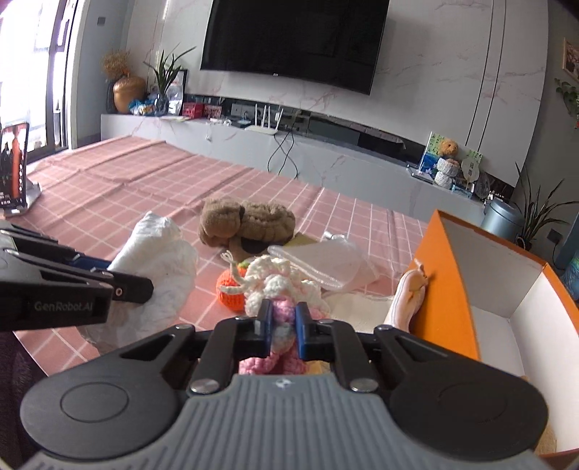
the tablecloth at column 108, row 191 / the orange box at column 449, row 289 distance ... 53.9 centimetres.
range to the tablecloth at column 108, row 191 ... 42.5 centimetres.
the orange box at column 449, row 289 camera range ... 18.2 centimetres.
